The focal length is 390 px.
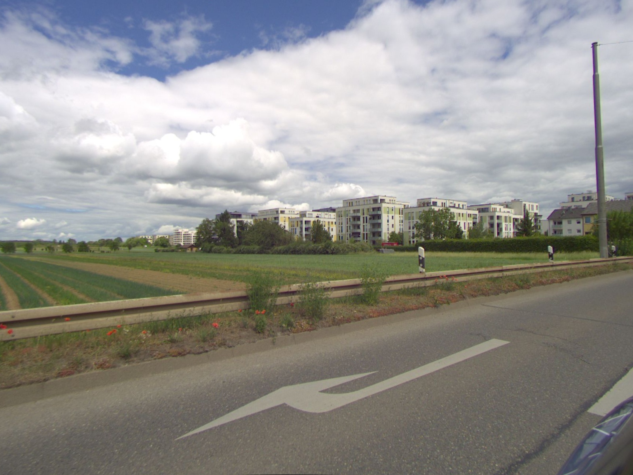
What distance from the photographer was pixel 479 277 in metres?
10.6

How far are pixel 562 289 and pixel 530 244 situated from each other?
75.6 m

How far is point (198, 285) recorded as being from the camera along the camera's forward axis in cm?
2675

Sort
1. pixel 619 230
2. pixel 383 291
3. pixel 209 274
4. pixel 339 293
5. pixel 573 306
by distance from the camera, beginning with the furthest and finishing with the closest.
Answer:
pixel 209 274, pixel 619 230, pixel 573 306, pixel 383 291, pixel 339 293

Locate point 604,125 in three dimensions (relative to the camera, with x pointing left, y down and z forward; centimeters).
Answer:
(-1341, -505, 1932)

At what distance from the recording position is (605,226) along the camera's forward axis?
758 inches

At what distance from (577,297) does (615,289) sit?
3020mm

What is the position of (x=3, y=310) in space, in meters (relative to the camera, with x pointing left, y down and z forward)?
(12.60, 2.81, 14.99)

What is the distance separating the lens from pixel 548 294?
10619 millimetres

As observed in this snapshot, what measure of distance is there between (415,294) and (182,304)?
36.6 feet

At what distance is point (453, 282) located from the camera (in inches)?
368

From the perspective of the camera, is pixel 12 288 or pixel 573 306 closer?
pixel 573 306

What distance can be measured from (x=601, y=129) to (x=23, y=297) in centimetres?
2893

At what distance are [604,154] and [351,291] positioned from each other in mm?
18069

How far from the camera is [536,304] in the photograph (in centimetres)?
913

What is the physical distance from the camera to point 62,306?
17.6 meters

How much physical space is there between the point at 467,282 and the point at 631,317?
10.3ft

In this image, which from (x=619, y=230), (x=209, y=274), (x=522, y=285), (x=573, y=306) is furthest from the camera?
(x=209, y=274)

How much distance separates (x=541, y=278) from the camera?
40.1 ft

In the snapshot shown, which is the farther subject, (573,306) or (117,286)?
(117,286)

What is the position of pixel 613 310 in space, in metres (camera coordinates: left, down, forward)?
(-5.99, 1.43, 8.41)

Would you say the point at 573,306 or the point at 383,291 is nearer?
the point at 383,291

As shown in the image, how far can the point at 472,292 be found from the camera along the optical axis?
923 centimetres
